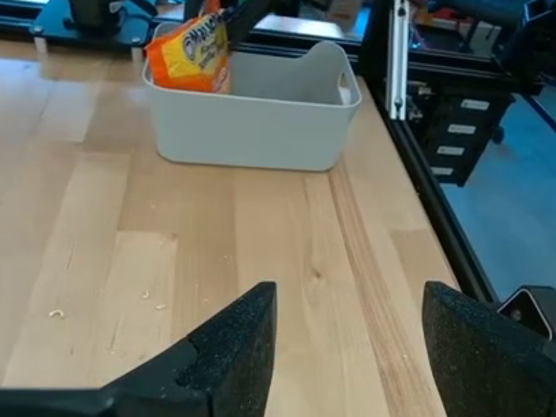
[INFO] camera-to-spot at 531,180 distance: 2.066 m
[INFO] which farther the spot at 14,202 or the spot at 456,351: The spot at 14,202
[INFO] straight-line distance the spot at 364,95 to the spot at 531,180: 1.837 m
[INFO] proximity winner the spot at 50,91 vs the spot at 527,258: The spot at 50,91
[INFO] the spot at 139,136 depth value: 0.459 m
[INFO] the spot at 364,95 depth (from camera): 0.600 m
[INFO] 3D dist the spot at 50,91 to the spot at 527,258: 1.709 m
